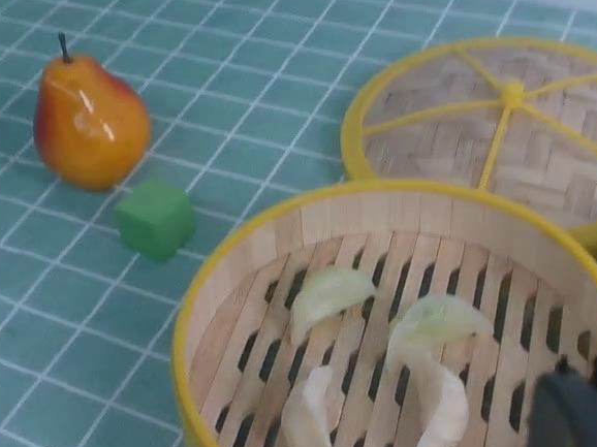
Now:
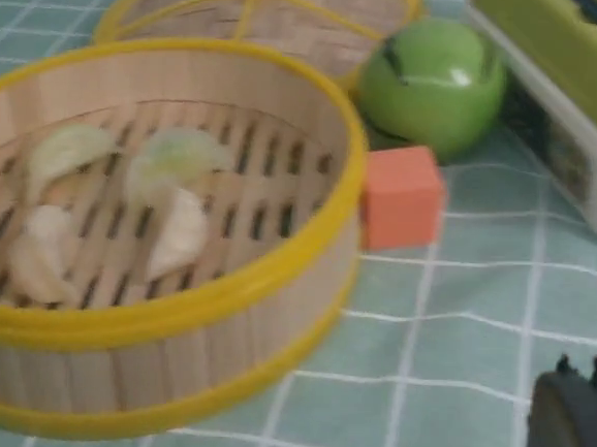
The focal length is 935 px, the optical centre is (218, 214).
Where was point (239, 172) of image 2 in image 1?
[496, 338]
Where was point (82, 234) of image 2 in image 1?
[344, 388]
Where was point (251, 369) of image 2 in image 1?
out of view
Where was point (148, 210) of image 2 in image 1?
[406, 370]
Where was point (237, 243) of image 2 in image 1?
[496, 429]
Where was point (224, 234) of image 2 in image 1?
[483, 416]
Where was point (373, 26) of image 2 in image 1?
out of view
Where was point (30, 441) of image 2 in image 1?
out of view
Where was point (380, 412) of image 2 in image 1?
out of view
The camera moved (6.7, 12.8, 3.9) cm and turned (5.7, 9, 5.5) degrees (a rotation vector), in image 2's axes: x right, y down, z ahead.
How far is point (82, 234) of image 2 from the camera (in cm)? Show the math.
In image 1: (344, 388)
Lens distortion: small
Corrected for the turn = (344, 388) rotated by (-5.7, -9, -5.5) degrees = (218, 478)
Disparity in y = 478 - 234 = 244 px
Pixels from centre = 478 - 214 = 264 px
Depth = (focal length * move down - pixels from centre * move ahead) / disparity = (935 * 12.8 - 264 * 3.9) / 244 = (11968 - 1029.6) / 244 = 10938.4 / 244 = 44.8 cm
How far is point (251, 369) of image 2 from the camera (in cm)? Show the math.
In image 1: out of view, so can't triangulate
Depth ≈ 38.8 cm
